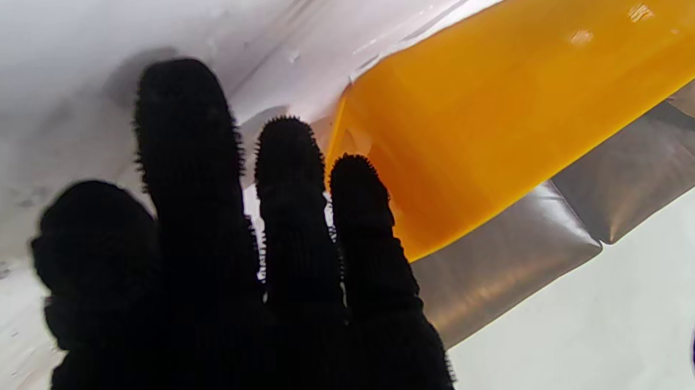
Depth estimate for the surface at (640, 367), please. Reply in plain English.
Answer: Approximately 498 mm.
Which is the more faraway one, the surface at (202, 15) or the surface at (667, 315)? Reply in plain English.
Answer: The farther one is the surface at (667, 315).
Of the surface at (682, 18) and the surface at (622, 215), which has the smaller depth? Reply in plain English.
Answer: Should be the surface at (682, 18).
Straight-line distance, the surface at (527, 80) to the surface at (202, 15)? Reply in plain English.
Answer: Straight line: 106 mm.
